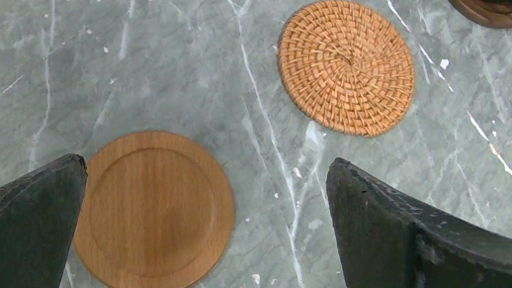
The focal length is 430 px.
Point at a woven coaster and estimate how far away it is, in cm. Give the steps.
Location: (346, 55)
Endpoints: (280, 47), (413, 85)
Apparent size = sqrt((413 - 280)^2 + (85 - 47)^2) = 138 px
Actual size ≈ 9.7 cm
Depth = focal length * actual size / apparent size = 430 * 9.7 / 138 = 30.2 cm
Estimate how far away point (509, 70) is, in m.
0.321
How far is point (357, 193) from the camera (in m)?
0.116
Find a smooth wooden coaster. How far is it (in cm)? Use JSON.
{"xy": [494, 15], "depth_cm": 32.4}
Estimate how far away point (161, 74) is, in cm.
26.6
